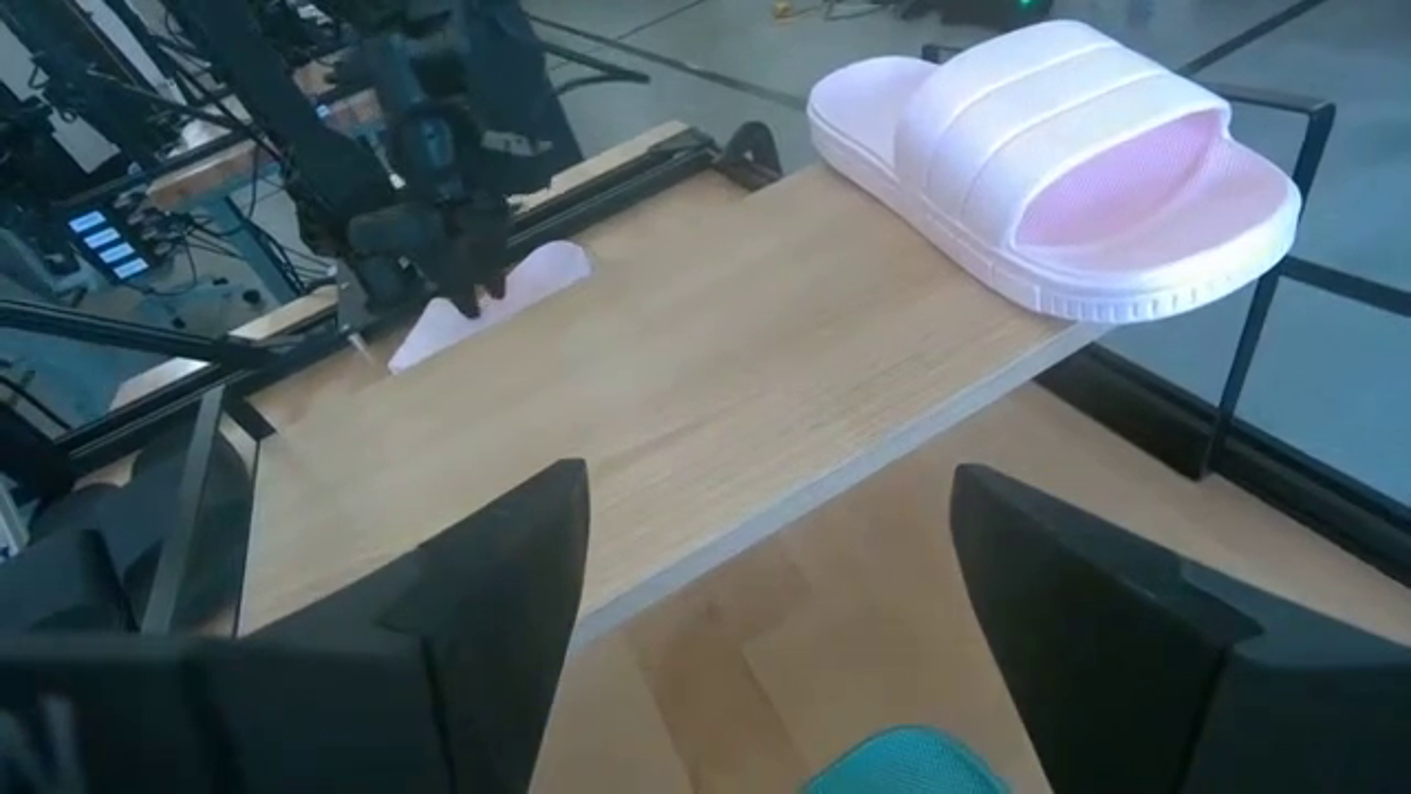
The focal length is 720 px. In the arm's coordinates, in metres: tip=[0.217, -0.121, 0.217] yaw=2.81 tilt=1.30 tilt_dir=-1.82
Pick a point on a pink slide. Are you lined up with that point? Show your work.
Pink slide: at (1059, 159)
Where the gripper would land if it went straight down: (857, 775)
Offset right in the image ≈ 0.106 m
Offset up in the image ≈ 0.165 m
Image right, in the arm's axes = (cos(yaw), sin(yaw)) = (cos(2.81), sin(2.81)) = (-0.946, 0.326)
Image up, in the arm's axes = (-sin(yaw), cos(yaw)) = (-0.326, -0.946)
Move = offset right * image right + offset up * image up = 0.106 * (-0.946, 0.326) + 0.165 * (-0.326, -0.946) = (-0.154, -0.122) m
New position = tip + move = (0.217, -0.121) + (-0.154, -0.122) = (0.063, -0.243) m
Distance to move = sqrt((-0.154)^2 + (-0.122)^2) = 0.196 m
Lined up (within 0.02 m)? 0.196 >= 0.02, so no
